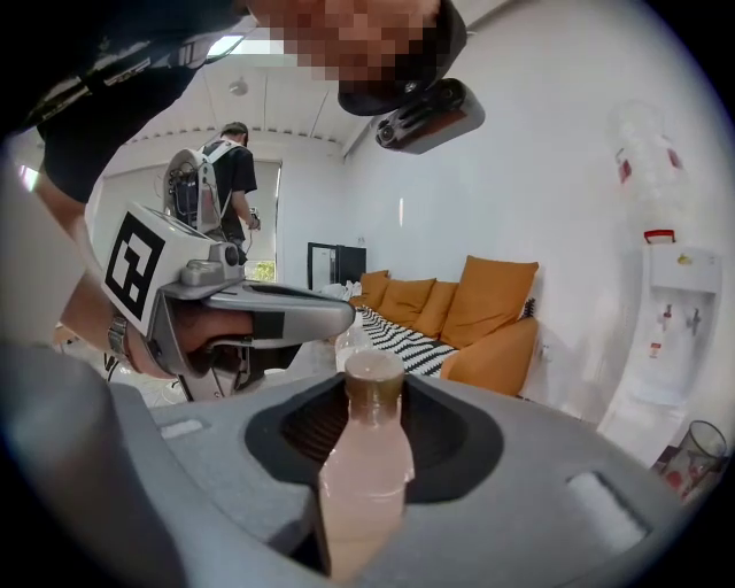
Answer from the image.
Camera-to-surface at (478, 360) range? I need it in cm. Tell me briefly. Estimated at 38.3 centimetres.
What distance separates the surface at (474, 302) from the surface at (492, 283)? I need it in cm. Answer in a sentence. The distance is about 13.7 centimetres.
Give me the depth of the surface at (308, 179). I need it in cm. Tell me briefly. Close to 251.4 centimetres.
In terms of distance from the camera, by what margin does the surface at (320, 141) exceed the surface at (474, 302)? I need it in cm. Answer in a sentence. Depth difference is 156.0 centimetres.
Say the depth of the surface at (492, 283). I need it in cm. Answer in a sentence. The camera is 79.1 centimetres from the surface at (492, 283).
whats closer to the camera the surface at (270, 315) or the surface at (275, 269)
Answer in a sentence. The surface at (270, 315) is the nearer one.
